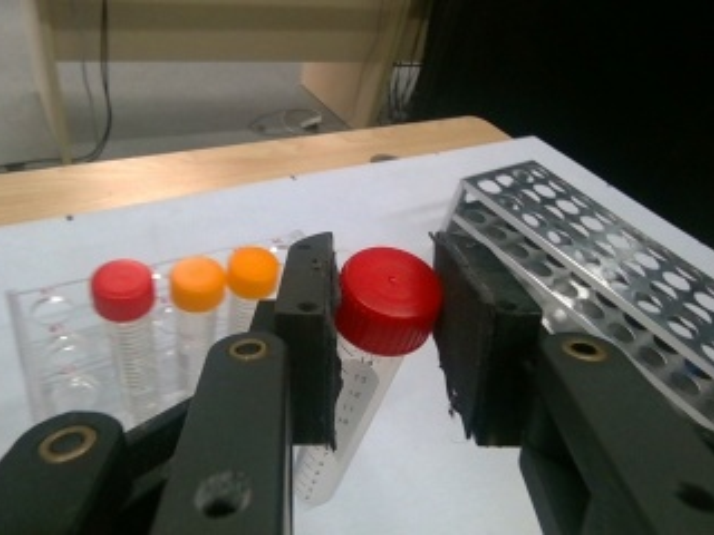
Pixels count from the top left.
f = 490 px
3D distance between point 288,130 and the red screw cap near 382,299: 195.6 cm
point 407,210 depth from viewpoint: 47.3 cm
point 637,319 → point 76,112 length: 174.4 cm
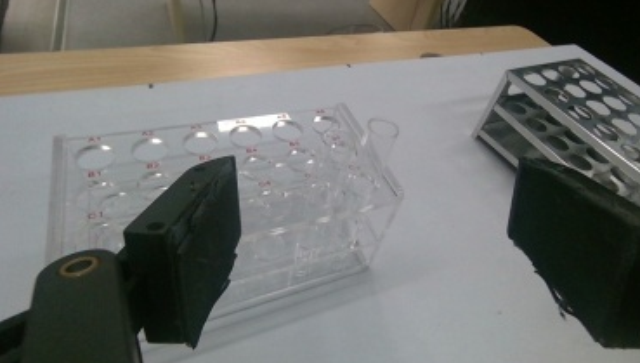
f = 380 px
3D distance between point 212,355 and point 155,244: 15.6 cm
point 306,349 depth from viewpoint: 20.4 cm
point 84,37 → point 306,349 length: 182.7 cm
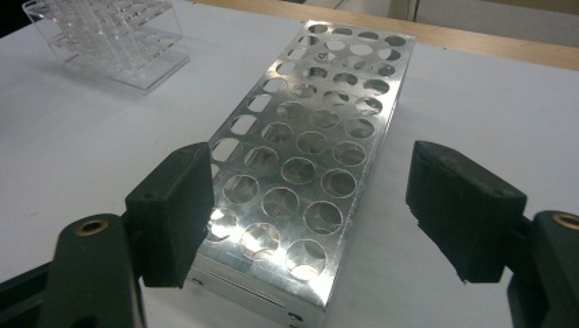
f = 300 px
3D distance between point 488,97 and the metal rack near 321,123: 23.2 cm
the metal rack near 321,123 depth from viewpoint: 19.4 cm
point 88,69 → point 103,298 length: 42.2 cm
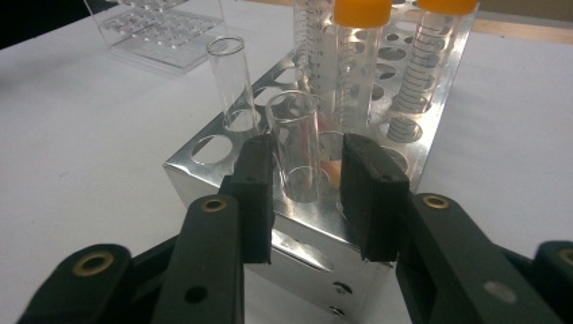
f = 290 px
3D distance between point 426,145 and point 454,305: 8.8 cm
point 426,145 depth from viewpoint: 12.7 cm
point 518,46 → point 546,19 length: 122.0 cm
